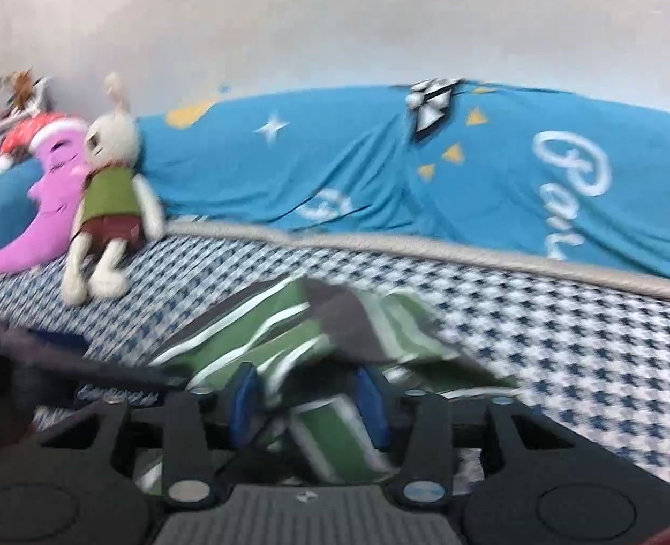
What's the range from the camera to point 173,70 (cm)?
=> About 63.5 cm from the camera.
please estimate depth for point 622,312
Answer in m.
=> Its depth is about 0.299 m.
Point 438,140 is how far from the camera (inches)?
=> About 15.9 in.
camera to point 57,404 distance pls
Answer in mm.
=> About 127 mm.
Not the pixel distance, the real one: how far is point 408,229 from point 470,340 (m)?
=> Approximately 0.172 m.
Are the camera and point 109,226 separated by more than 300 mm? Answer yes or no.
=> yes
